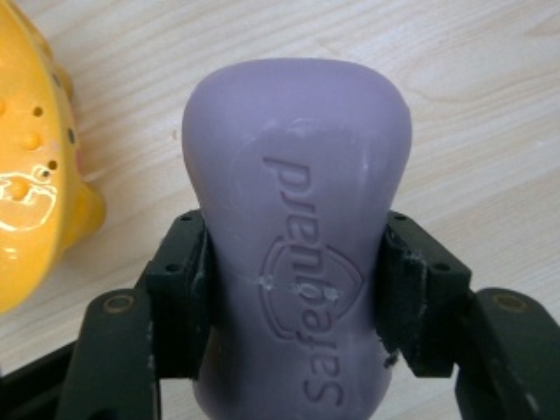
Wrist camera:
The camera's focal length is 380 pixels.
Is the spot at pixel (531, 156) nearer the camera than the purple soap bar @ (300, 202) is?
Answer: Nope.
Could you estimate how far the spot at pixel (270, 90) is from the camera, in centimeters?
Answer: 6.6 cm.
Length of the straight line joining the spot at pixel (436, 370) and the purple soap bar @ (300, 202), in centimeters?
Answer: 4.2 cm.
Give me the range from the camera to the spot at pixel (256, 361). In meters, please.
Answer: 0.075 m.
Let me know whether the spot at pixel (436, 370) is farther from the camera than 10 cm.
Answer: Nope.
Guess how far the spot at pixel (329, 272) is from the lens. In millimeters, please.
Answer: 71 mm.
